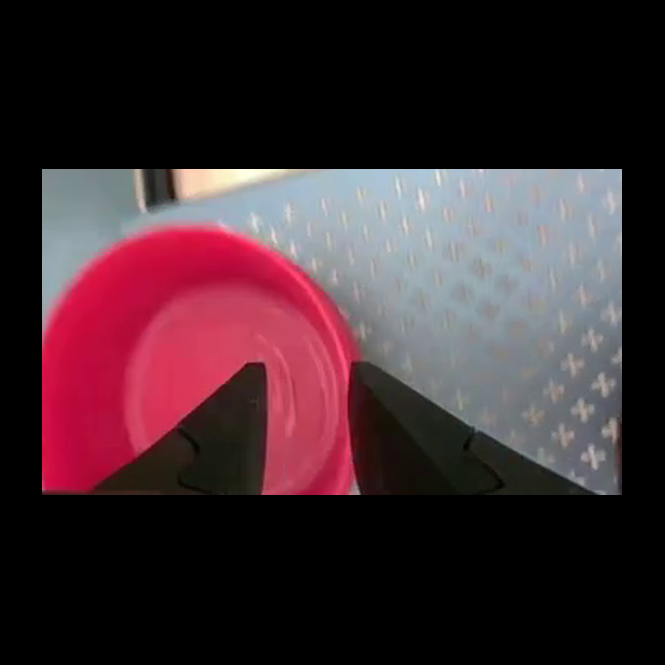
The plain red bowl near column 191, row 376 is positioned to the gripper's left.
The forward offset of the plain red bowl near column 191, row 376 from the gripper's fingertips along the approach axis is 11 cm.
